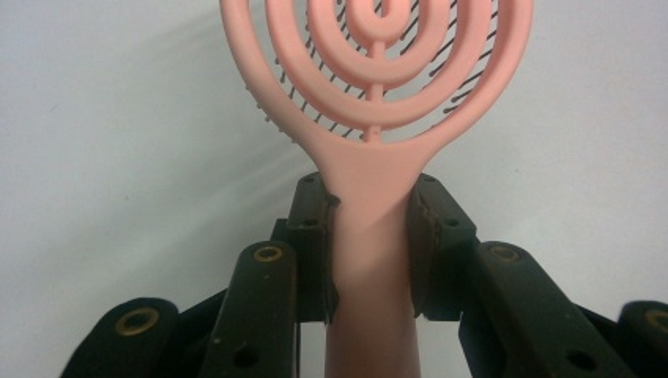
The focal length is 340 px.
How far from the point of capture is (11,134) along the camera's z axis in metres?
0.186

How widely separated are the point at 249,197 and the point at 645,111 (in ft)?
0.748

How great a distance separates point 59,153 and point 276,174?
0.119 metres

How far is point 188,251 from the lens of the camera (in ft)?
0.562

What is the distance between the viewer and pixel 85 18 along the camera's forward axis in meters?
0.206

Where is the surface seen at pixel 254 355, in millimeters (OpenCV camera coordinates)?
(-12, 24, 50)

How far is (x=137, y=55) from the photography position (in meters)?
0.200

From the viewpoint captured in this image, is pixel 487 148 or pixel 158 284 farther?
pixel 487 148

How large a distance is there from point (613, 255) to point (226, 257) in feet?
0.645

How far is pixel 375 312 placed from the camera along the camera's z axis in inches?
3.07

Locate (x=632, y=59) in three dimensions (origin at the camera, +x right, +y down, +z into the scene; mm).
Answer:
(178, -78, 203)

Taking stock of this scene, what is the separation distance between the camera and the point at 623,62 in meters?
0.203

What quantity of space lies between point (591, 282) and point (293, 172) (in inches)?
6.32

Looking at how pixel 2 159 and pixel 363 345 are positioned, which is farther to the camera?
pixel 2 159

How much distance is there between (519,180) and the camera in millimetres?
183

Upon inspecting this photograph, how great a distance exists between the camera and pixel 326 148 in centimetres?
7.3

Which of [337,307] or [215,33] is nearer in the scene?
[337,307]
